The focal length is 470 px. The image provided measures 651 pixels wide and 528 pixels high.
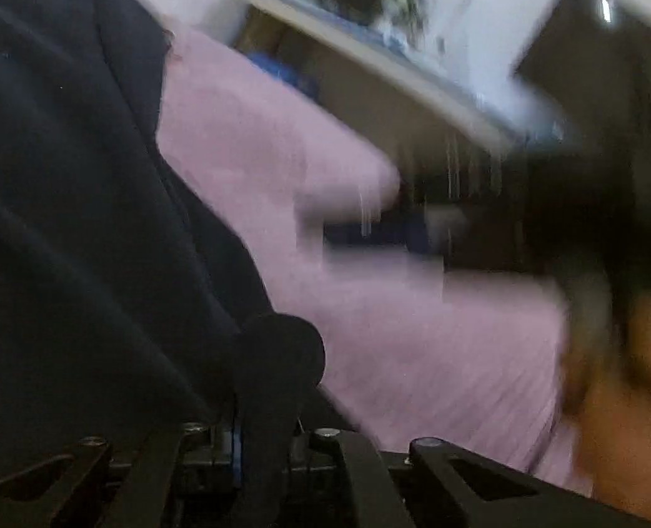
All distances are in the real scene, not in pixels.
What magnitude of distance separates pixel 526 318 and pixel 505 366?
0.560 ft

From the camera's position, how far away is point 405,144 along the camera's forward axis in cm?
201.0

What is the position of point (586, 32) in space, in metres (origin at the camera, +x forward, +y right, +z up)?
(1.418, 1.015, 0.878)

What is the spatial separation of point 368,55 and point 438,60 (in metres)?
0.579

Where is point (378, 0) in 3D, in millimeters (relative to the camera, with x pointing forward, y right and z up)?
(1876, 274, 1190)

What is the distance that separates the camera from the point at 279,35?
82.58 inches

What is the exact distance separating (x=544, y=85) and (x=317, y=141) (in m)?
1.310

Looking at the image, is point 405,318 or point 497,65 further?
point 497,65

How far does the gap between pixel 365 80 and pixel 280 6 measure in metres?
0.553

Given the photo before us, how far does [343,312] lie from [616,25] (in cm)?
178.0

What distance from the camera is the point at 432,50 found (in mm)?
1892

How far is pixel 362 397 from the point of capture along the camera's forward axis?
0.800 feet

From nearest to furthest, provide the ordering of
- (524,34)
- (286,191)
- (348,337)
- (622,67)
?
1. (348,337)
2. (286,191)
3. (622,67)
4. (524,34)

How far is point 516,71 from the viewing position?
1.618m

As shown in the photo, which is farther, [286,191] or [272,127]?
[272,127]

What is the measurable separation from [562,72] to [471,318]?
154.0cm

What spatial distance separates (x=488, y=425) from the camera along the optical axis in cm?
28.8

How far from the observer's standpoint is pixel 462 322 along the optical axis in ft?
1.327

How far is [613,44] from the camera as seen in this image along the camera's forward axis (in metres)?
1.362

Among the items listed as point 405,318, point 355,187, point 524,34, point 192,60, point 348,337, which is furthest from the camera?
point 524,34

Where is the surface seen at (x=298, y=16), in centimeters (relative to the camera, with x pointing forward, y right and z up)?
(163.3, -7.6, 95.8)

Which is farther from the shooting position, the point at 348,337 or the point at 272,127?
the point at 272,127

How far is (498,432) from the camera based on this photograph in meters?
0.288
